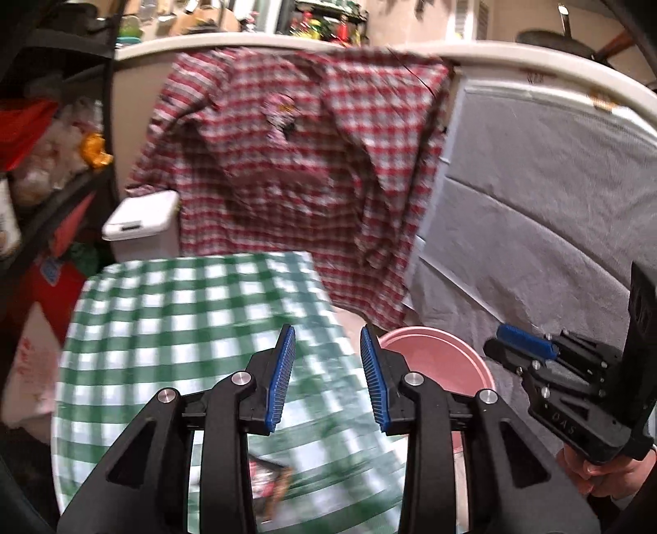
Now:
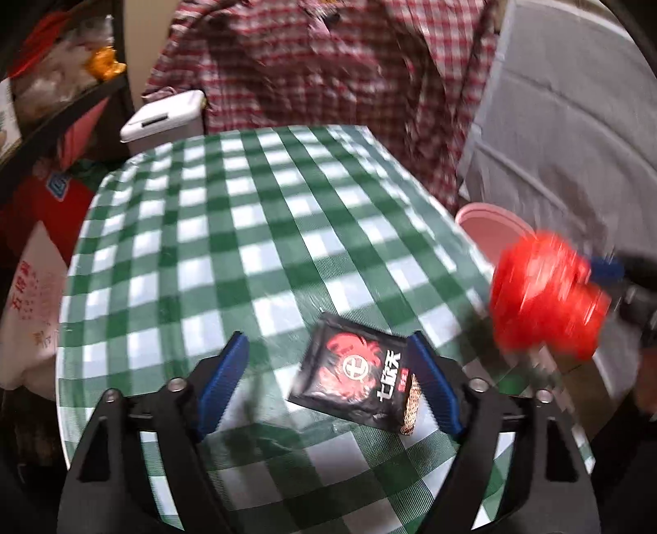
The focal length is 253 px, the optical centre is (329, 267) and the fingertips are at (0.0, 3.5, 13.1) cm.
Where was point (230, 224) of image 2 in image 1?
[173, 359]
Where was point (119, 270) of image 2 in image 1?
[96, 375]
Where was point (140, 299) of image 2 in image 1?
[110, 401]
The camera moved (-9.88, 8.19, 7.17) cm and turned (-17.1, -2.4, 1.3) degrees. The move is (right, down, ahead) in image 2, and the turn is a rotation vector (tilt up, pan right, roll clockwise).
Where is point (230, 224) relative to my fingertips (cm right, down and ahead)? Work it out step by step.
Same point in image 1: (173, 359)
Lens distortion: too large to triangulate
Depth by eye ≈ 23.6 cm
Right of the camera ≈ -9.8 cm
Down from the camera ≈ -4.3 cm
Offset = (right, down, depth) − fingertips = (-9.8, -4.3, 23.6) − (0.0, 3.5, 13.1) = (-9.8, -7.8, 10.5) cm
Between the fingers? no
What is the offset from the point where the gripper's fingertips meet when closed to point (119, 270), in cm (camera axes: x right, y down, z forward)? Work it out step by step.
Same point in image 1: (96, 375)
Lens distortion: too large to triangulate
Depth by eye ≈ 18.5 cm
Right of the camera ≈ -20.6 cm
Down from the camera ≈ 0.4 cm
Offset = (right, down, depth) − fingertips = (-20.6, 0.4, 18.5) − (0.0, 3.5, 13.1) = (-20.6, -3.1, 5.4) cm
Between the fingers? no
